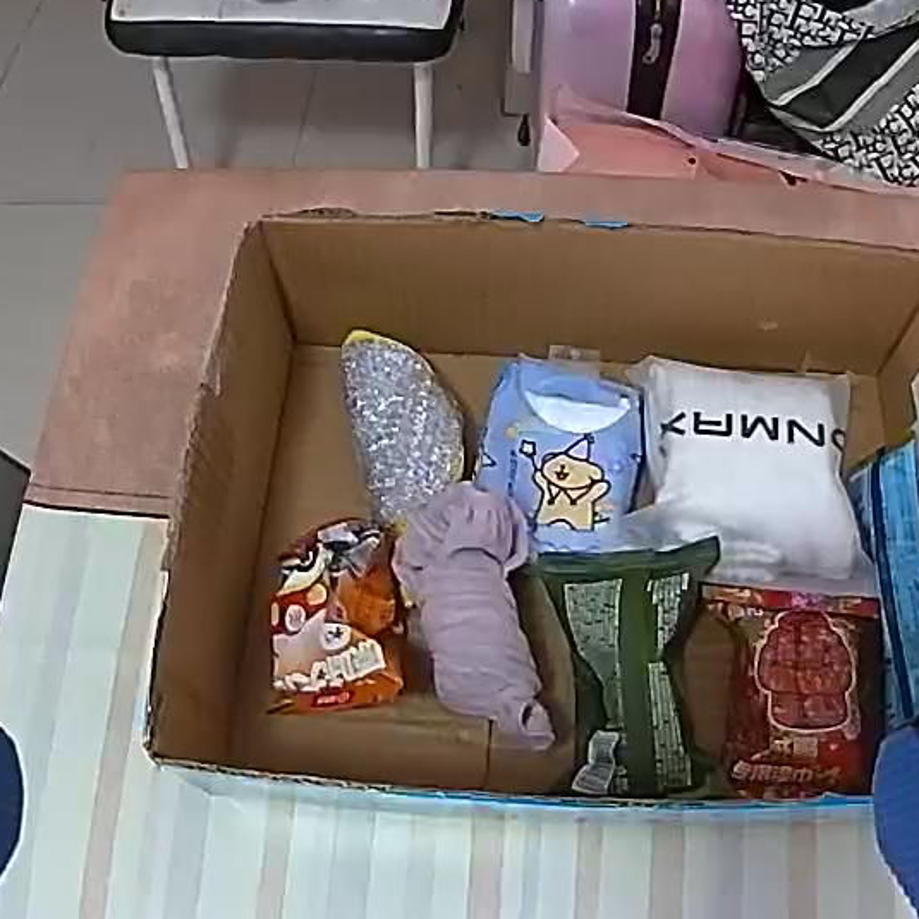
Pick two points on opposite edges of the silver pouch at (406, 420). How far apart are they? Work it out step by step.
Actual span ~ 5.3 cm
Opposite edges: (350, 436), (459, 406)
Span in the image = sqrt((459 - 350)**2 + (436 - 406)**2) = 113 px
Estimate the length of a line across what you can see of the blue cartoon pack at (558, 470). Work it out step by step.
Actual span ~ 8.9 cm
Opposite edges: (540, 551), (582, 370)
Span in the image = sqrt((582 - 540)**2 + (551 - 370)**2) = 186 px
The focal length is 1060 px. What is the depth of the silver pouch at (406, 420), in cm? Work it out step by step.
Distance = focal length * actual span / span in the image = 1060 * 5.3 / 113 = 49.7 cm
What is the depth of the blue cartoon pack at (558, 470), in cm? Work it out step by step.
Distance = focal length * actual span / span in the image = 1060 * 8.9 / 186 = 50.7 cm
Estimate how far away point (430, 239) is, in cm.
47.5
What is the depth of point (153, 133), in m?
1.599
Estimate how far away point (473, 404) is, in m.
0.530
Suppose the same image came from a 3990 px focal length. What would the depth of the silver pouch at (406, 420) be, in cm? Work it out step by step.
Distance = focal length * actual span / span in the image = 3990 * 5.3 / 113 = 187.1 cm
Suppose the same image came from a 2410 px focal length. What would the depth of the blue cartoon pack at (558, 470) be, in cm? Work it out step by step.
Distance = focal length * actual span / span in the image = 2410 * 8.9 / 186 = 115.3 cm
